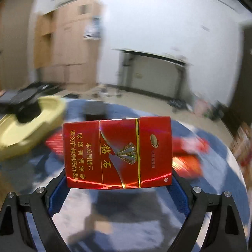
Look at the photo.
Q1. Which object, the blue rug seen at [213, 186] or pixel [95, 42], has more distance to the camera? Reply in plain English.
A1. For the blue rug seen at [213, 186] versus pixel [95, 42], the deeper object is pixel [95, 42].

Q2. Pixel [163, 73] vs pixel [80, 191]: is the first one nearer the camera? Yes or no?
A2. No

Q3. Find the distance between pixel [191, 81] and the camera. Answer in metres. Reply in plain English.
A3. The distance from the camera to pixel [191, 81] is 1.62 metres.

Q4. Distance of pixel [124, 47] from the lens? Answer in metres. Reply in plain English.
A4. The estimated depth of pixel [124, 47] from the camera is 1.64 metres.

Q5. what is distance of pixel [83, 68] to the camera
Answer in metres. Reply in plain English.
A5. The estimated depth of pixel [83, 68] from the camera is 1.61 metres.

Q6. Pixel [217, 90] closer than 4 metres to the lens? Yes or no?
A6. Yes

